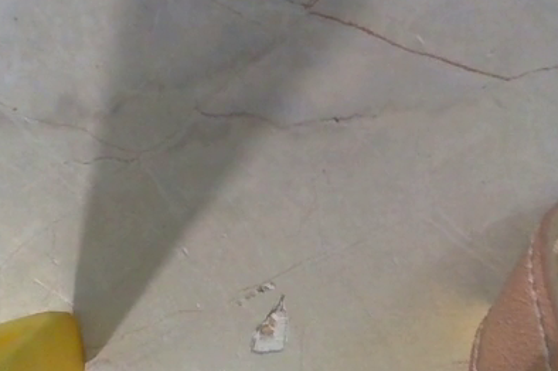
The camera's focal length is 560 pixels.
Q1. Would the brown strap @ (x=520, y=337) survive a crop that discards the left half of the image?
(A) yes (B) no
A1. (A)

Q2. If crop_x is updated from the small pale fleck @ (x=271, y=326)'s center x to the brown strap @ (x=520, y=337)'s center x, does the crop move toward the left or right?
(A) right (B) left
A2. (A)

